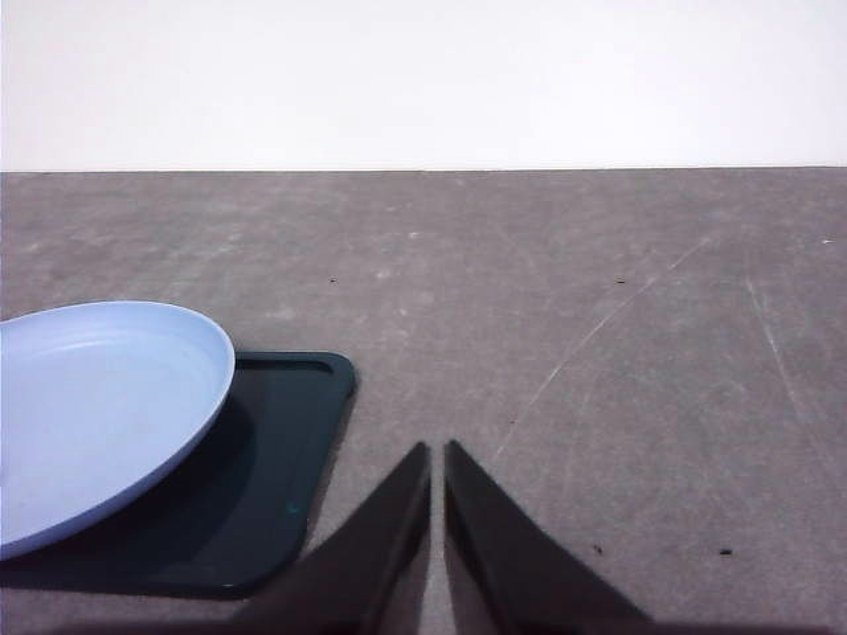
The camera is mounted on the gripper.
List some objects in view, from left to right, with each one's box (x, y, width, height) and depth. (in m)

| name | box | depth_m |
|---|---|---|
| black tray | [0, 353, 355, 245] | 0.274 |
| light blue plate | [0, 302, 234, 258] | 0.341 |

